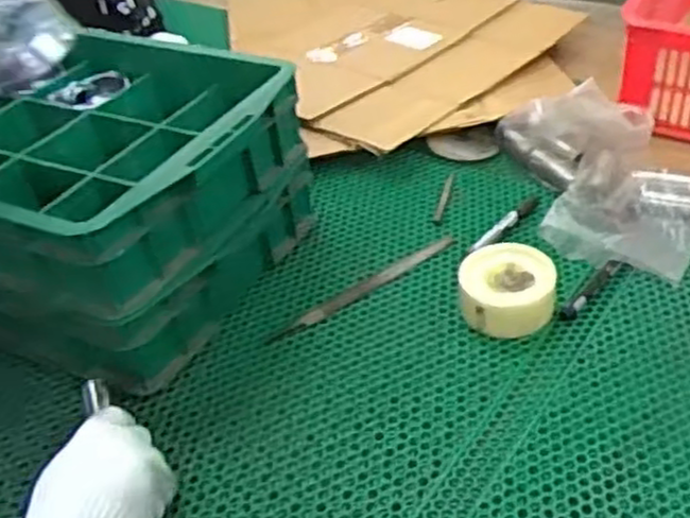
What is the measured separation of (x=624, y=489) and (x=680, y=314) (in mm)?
222

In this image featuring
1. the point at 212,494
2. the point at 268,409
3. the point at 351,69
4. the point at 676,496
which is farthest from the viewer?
the point at 351,69

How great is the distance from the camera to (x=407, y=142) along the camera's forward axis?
3.353 ft

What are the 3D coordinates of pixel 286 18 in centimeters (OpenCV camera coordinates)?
(-9.2, -40.1, 133.3)

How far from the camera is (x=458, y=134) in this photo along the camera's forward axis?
1034 mm

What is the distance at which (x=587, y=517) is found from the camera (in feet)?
1.915

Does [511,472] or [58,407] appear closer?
[511,472]

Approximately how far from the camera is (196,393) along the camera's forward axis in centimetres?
76.6

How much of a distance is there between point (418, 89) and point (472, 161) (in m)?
0.194

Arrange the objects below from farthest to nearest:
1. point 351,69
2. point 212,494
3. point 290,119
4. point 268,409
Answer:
point 351,69 > point 290,119 > point 268,409 > point 212,494

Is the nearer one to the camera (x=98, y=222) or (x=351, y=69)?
(x=98, y=222)

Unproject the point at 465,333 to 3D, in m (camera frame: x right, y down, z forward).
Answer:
(0.123, 0.076, 0.769)

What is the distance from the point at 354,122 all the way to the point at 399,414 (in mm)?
506

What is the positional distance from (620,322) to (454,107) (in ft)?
1.497

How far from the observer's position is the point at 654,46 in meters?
0.915

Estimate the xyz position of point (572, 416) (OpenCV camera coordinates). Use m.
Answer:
(0.203, 0.140, 0.661)

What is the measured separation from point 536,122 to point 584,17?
34.8 cm

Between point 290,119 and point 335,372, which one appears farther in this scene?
point 290,119

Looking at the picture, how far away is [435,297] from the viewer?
32.22 inches

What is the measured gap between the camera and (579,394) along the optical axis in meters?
0.681

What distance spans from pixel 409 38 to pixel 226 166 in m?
0.553

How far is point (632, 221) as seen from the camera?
82.2cm

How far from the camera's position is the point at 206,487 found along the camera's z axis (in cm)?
66.5
